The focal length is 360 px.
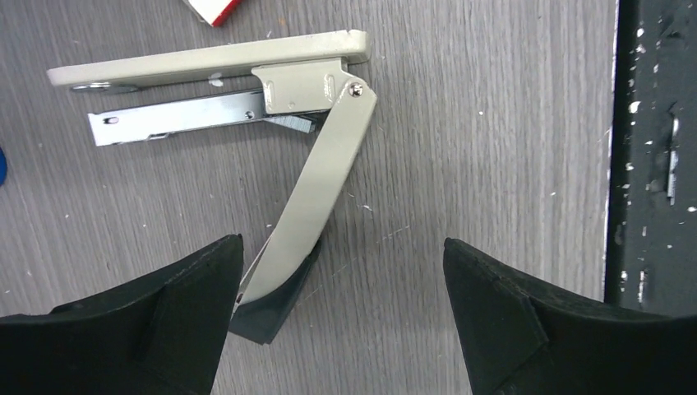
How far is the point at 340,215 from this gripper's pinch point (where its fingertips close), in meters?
0.042

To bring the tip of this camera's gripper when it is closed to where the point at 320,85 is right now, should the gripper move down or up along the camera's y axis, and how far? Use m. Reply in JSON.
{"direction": "up", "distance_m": 0.066}

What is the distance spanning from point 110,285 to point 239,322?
0.344 ft

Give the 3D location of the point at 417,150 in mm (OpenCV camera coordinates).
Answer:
(35, -25, 177)

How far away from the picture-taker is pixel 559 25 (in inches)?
6.15

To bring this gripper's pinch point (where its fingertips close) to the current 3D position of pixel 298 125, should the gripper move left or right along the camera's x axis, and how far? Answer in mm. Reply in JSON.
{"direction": "left", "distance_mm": 20}

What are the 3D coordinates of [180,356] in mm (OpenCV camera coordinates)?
(-44, 41, 93)

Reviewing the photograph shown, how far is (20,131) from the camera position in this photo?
8.23 inches

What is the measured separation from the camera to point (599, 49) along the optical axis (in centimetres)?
15.6

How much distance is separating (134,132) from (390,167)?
0.128 metres

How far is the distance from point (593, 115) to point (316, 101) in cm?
12.6

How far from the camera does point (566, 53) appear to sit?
158 millimetres

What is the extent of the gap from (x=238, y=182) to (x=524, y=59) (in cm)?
15.5

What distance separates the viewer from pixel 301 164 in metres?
0.188

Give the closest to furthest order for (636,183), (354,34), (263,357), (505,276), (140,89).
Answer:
1. (505,276)
2. (354,34)
3. (636,183)
4. (140,89)
5. (263,357)

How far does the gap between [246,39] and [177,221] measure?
0.358ft

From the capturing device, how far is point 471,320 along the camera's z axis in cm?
11.4

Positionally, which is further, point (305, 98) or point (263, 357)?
point (263, 357)

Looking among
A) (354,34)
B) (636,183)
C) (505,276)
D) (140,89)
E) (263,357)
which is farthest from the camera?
(263,357)

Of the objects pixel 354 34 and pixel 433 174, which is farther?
pixel 433 174

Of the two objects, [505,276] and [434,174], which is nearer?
[505,276]

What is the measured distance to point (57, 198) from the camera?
215mm

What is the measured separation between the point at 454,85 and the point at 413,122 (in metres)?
0.025

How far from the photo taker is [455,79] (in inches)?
6.60

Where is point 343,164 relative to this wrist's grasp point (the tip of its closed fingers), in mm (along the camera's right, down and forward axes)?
(0, -34, 8)

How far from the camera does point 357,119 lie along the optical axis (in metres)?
0.153

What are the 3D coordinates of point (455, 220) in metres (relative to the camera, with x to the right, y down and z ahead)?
(0.055, 0.011, 0.182)
